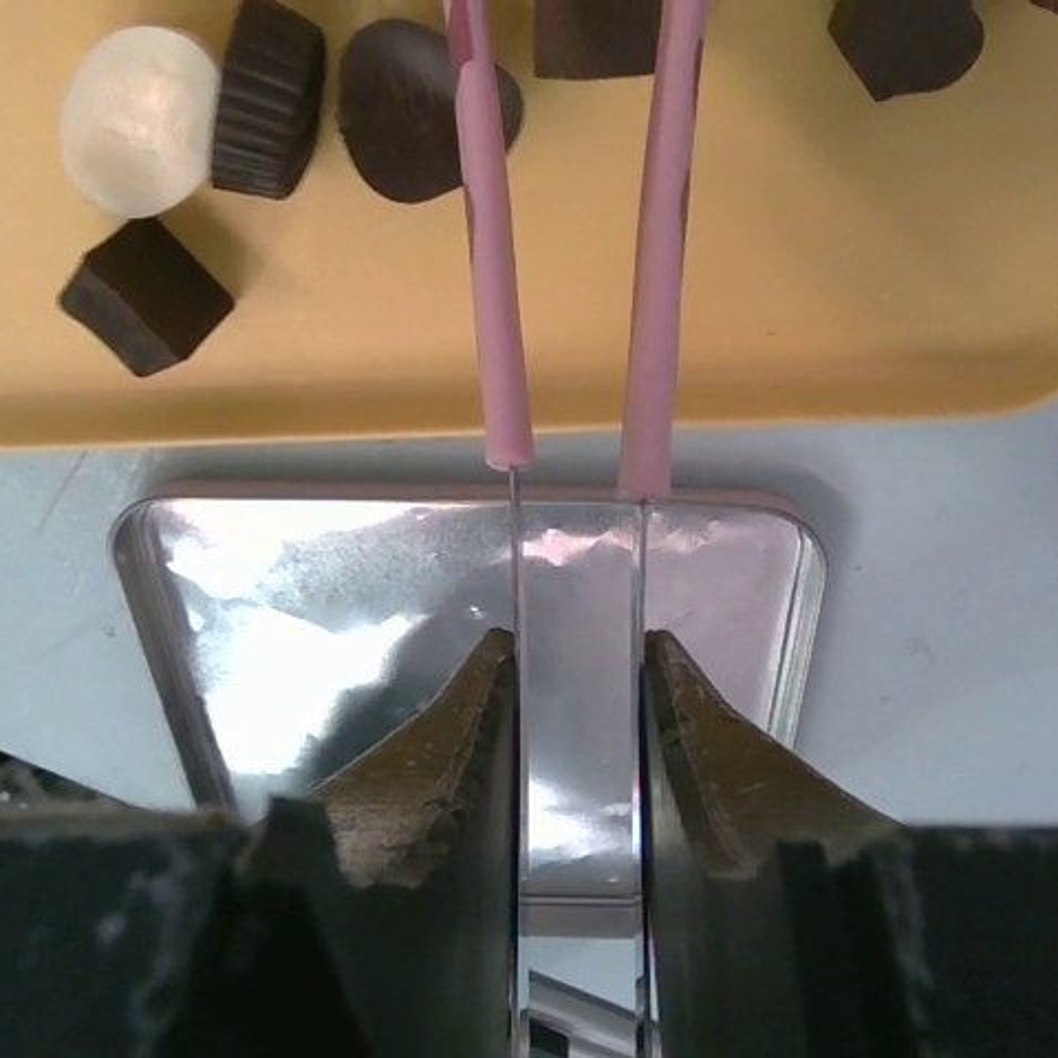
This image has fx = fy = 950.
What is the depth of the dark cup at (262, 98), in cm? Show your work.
Real size: about 1.8 cm
Opposite edges: (221, 92), (321, 107)
Size in pixels = sqrt((321 - 221)^2 + (107 - 92)^2) = 101 px
Distance = focal length * real size / size in pixels = 950 * 1.8 / 101 = 16.9 cm
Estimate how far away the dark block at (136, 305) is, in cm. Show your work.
Real size: about 2.7 cm
Opposite edges: (102, 340), (191, 251)
Size in pixels = sqrt((191 - 102)^2 + (340 - 251)^2) = 126 px
Distance = focal length * real size / size in pixels = 950 * 2.7 / 126 = 20.4 cm
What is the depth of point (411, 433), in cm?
22.1
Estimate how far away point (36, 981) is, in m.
0.031
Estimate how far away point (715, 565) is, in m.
0.257
